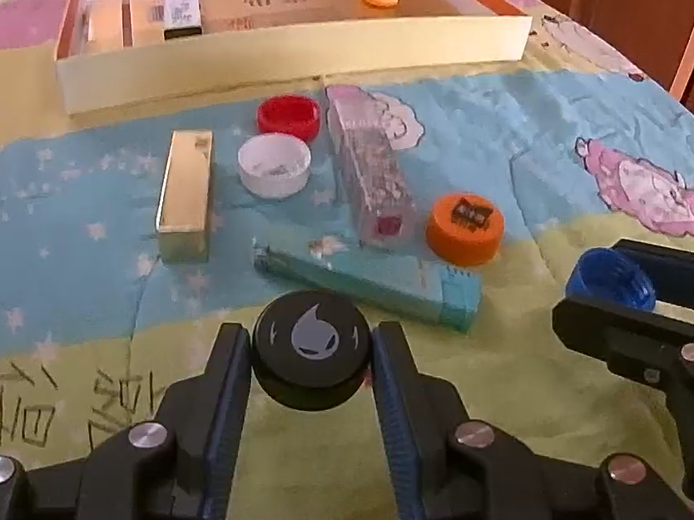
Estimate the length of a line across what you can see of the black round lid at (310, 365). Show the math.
Actual size ≈ 3.0 cm
Edges: (310, 290), (310, 410)
Size in pixels = 410 − 290 = 120 px
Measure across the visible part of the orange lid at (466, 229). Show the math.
Actual size ≈ 2.9 cm
Edges: (428, 220), (502, 239)
Size in pixels = √((502 − 428)² + (239 − 220)²) = 76 px
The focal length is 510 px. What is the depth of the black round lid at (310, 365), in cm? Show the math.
Distance = focal length × actual size ÷ size in pixels = 510 × 3.0 ÷ 120 = 12.8 cm
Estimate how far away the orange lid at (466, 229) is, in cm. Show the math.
Distance = focal length × actual size ÷ size in pixels = 510 × 2.9 ÷ 76 = 19.5 cm
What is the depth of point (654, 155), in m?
0.255
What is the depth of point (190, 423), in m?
0.082
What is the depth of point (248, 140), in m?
0.237
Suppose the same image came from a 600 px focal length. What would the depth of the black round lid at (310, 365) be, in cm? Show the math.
Distance = focal length × actual size ÷ size in pixels = 600 × 3.0 ÷ 120 = 15.0 cm
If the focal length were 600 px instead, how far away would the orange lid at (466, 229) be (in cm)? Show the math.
Distance = focal length × actual size ÷ size in pixels = 600 × 2.9 ÷ 76 = 22.9 cm
